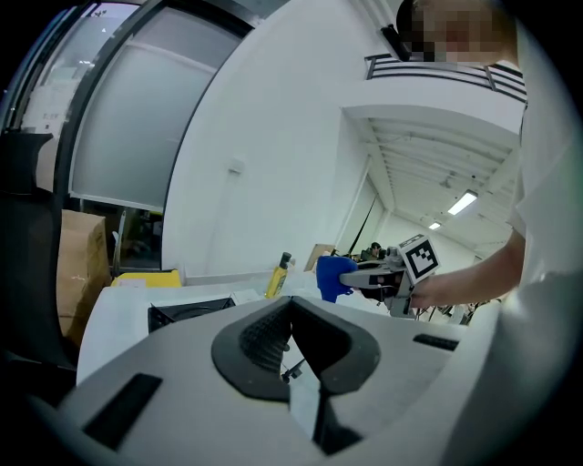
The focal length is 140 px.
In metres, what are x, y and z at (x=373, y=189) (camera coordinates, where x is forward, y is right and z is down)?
(3.124, 2.119, -1.071)

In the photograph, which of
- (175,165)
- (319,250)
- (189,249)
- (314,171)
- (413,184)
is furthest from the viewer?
(413,184)

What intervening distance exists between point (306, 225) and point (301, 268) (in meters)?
0.673

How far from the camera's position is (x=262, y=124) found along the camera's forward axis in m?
0.820

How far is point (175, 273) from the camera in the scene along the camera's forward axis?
2.094 feet

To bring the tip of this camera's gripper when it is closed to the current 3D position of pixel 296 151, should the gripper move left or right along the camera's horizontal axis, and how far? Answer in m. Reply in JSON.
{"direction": "right", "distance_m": 0.048}

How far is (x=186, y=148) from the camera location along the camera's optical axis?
1.970 ft

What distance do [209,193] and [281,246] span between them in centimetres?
87.8

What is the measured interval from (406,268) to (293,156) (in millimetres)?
1168

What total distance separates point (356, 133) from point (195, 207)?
6.847 feet

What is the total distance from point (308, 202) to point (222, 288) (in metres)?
1.206

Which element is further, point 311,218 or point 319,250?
point 319,250

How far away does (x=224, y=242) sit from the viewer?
39.68 inches

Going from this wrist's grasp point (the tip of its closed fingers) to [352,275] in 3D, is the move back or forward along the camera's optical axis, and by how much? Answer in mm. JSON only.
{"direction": "forward", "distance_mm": 142}

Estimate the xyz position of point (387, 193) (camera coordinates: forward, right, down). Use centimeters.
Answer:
(347.3, 286.7, -112.5)

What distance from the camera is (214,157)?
731 mm

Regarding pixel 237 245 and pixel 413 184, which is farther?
pixel 413 184

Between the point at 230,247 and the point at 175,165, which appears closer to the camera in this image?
the point at 175,165

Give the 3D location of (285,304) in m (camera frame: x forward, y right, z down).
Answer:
(0.095, -0.003, 0.054)

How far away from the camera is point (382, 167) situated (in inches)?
94.59

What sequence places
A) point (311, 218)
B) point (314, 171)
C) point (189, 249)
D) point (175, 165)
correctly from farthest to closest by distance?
point (311, 218) → point (314, 171) → point (189, 249) → point (175, 165)

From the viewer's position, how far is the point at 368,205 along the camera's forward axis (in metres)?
3.287

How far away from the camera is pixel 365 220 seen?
3.581 metres

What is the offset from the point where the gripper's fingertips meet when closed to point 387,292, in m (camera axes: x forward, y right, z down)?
(0.114, 0.184, 0.067)

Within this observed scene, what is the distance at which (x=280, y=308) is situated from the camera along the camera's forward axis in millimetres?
89

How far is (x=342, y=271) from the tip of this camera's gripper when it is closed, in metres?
0.193

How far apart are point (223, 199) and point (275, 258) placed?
2.735 ft
